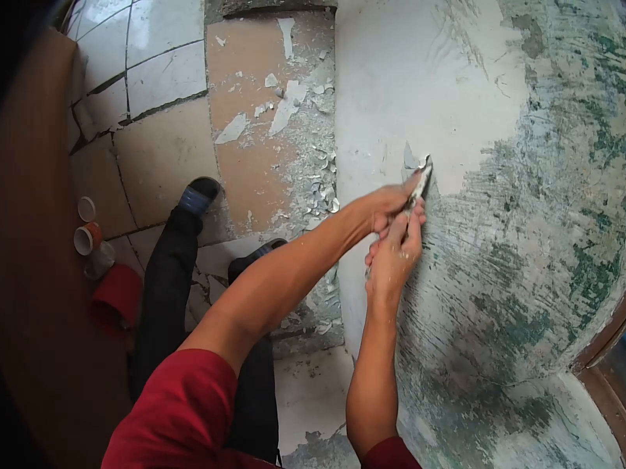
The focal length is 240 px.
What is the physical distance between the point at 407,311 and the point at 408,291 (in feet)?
0.18

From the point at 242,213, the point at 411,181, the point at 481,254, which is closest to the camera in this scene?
the point at 481,254

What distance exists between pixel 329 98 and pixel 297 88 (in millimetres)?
115

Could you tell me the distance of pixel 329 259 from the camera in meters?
0.30

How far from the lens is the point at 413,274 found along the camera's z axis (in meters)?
0.45

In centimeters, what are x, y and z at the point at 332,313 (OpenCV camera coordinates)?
(10.1, 42.4, 124.1)

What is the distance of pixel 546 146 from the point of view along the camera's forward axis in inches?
5.35

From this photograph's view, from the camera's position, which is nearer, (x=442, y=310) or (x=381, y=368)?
(x=381, y=368)

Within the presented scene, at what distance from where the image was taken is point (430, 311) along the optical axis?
407mm

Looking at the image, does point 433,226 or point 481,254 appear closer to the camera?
point 481,254

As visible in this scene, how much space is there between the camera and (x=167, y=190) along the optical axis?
0.73 meters

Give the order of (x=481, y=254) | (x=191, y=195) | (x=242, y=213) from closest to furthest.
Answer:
(x=481, y=254) → (x=191, y=195) → (x=242, y=213)

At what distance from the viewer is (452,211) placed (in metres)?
0.31

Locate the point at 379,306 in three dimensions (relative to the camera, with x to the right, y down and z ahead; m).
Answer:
(0.082, 0.089, 0.281)

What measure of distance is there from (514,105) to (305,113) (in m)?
0.66

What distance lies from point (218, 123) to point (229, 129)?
1.75 inches

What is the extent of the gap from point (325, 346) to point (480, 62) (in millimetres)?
1448

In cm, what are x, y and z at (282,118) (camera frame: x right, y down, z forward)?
(-10.8, -37.6, 71.4)

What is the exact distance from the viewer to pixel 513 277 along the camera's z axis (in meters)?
0.21

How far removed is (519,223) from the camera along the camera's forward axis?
193 millimetres

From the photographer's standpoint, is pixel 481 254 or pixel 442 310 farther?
pixel 442 310

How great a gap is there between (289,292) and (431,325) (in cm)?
31.2

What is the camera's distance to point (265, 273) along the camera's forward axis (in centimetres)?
25.6
